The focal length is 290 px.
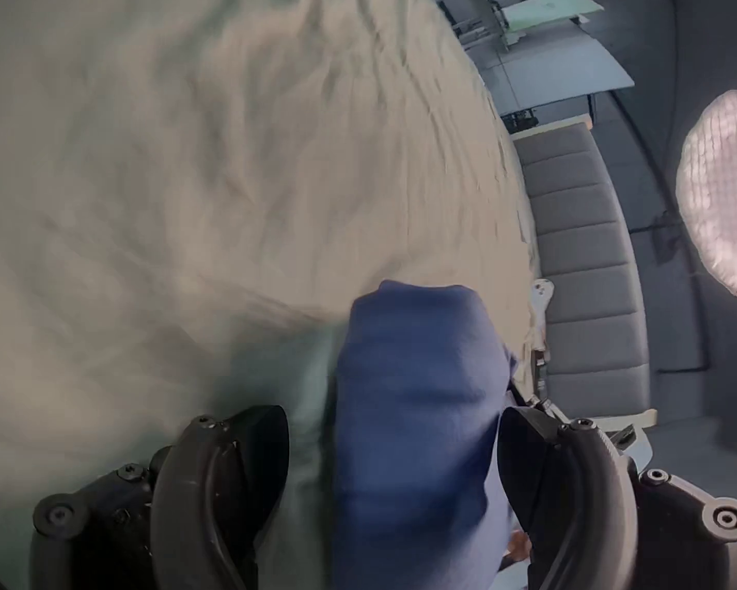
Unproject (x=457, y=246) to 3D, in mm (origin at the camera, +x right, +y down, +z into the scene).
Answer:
(82, -44, 260)

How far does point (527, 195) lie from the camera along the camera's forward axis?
3.135 ft

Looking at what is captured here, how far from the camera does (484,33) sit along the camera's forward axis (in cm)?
218.8

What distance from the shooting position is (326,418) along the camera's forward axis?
115 millimetres

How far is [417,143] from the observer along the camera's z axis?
217 mm

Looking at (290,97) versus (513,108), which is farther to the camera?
(513,108)

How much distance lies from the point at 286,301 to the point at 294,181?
49mm

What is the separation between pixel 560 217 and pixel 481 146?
630 millimetres

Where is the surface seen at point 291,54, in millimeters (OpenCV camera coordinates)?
(-42, -118, 111)

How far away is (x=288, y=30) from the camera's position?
109 mm

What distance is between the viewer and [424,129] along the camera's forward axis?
23.6cm

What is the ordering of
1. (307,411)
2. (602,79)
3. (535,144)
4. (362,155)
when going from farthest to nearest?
1. (602,79)
2. (535,144)
3. (362,155)
4. (307,411)

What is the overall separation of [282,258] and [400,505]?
98 millimetres

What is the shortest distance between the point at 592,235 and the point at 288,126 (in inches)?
40.80

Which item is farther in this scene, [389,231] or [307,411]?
[389,231]

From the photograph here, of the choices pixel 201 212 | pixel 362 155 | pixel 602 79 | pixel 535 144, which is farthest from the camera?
pixel 602 79

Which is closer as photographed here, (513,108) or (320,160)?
(320,160)

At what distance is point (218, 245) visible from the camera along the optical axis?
8.5 cm

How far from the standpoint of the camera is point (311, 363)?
0.369 ft

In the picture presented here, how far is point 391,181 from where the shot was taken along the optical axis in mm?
175

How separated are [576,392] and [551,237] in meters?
0.528

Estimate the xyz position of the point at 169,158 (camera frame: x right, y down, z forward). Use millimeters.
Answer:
(-61, -39, 70)

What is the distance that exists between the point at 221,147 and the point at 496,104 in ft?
10.335
